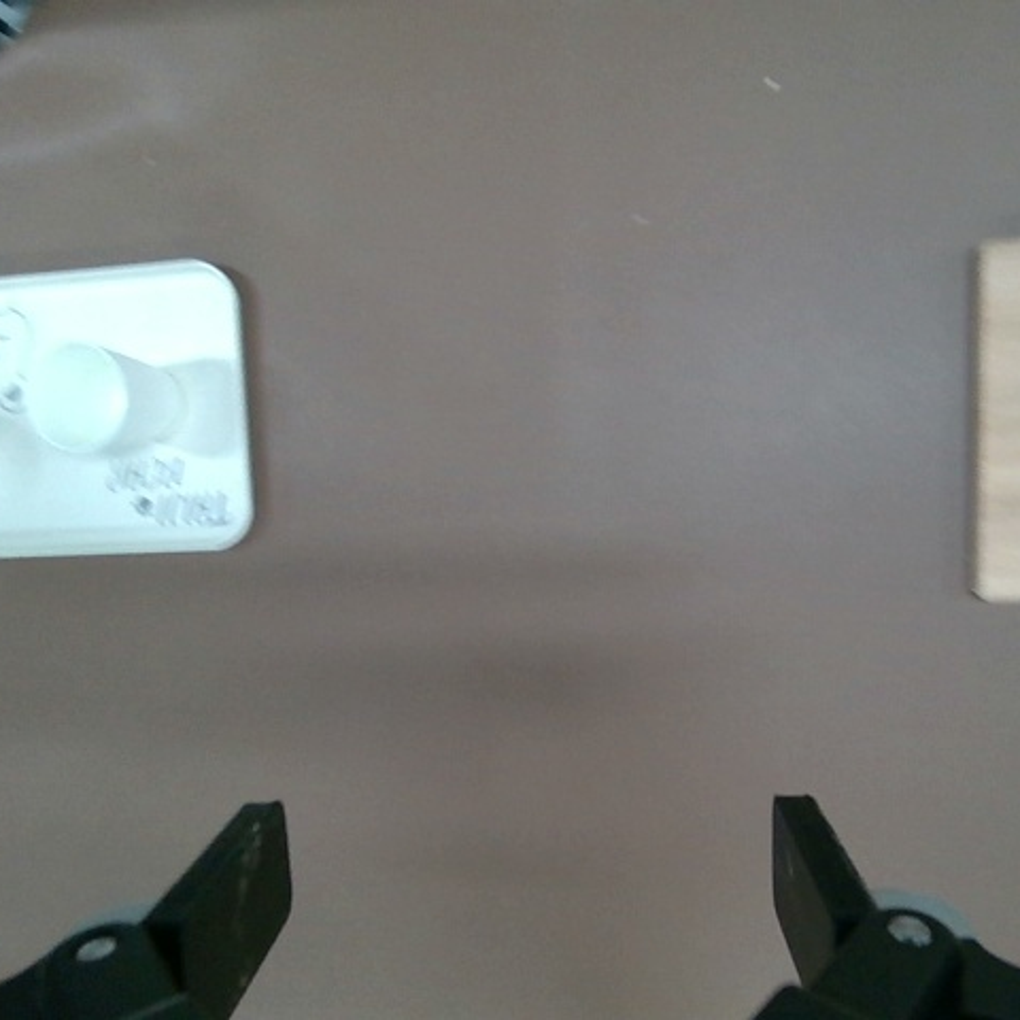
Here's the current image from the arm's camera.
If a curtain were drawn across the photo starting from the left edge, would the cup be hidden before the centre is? yes
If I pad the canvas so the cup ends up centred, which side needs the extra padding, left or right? left
